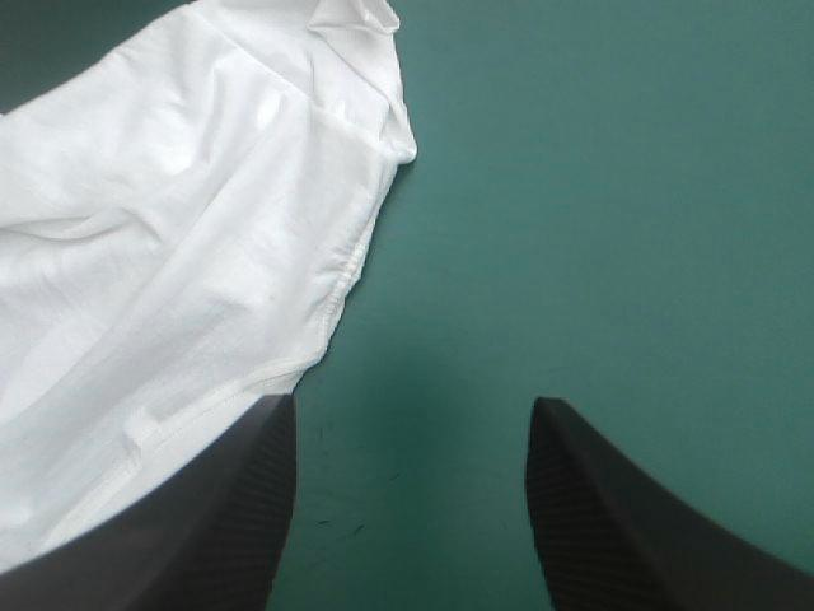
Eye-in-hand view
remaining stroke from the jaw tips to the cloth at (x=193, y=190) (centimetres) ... 23.6
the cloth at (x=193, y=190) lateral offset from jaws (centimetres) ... left: 11.8
